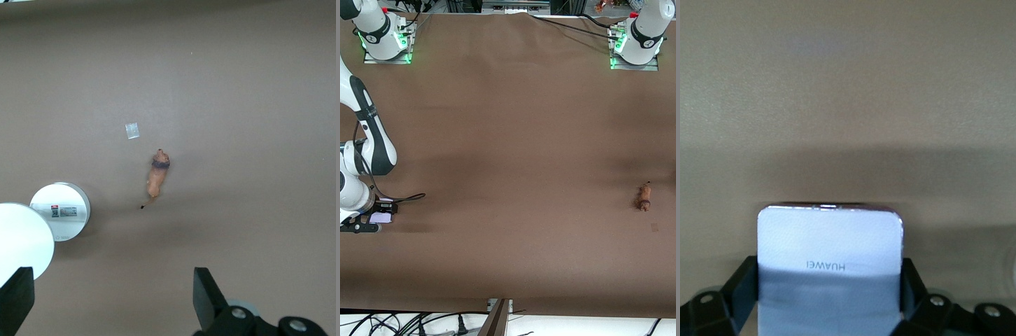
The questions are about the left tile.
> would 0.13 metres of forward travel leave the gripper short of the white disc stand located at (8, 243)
Yes.
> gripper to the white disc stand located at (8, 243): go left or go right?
From the hand's current position, the white disc stand located at (8, 243) is to the left.
